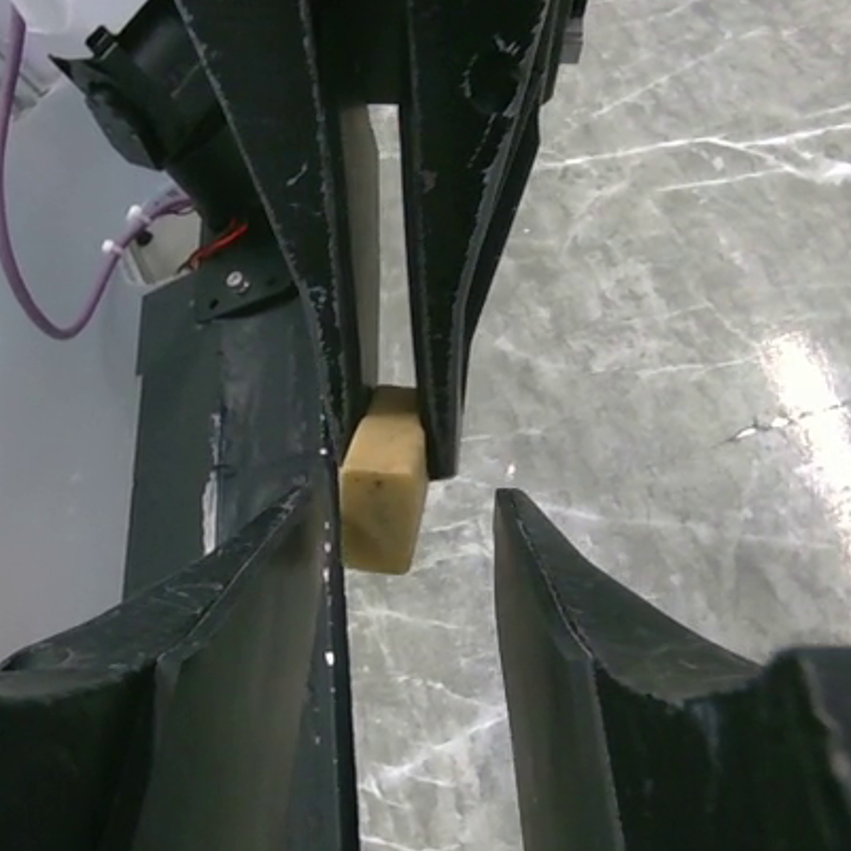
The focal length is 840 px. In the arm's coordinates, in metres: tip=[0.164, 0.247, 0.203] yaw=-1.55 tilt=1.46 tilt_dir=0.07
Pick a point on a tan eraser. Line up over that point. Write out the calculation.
Tan eraser: pixel (387, 457)
Spot straight below the gripper: (404, 504)
Offset right in the picture ≈ 0.001 m
Offset up in the picture ≈ 0.004 m
Picture right, in the arm's axes = (cos(yaw), sin(yaw)) = (cos(-1.55), sin(-1.55)) = (0.021, -1.000)
Picture up, in the arm's axes = (-sin(yaw), cos(yaw)) = (1.000, 0.021)
Move = offset right * picture right + offset up * picture up = 0.001 * (0.021, -1.000) + 0.004 * (1.000, 0.021) = (0.004, -0.001) m
Goal = tip + move = (0.164, 0.247) + (0.004, -0.001) = (0.168, 0.246) m
Distance to move = sqrt(0.004^2 + (-0.001)^2) = 0.004 m
Lined up to begin with (within 0.02 m)? 0.004 < 0.02, so yes
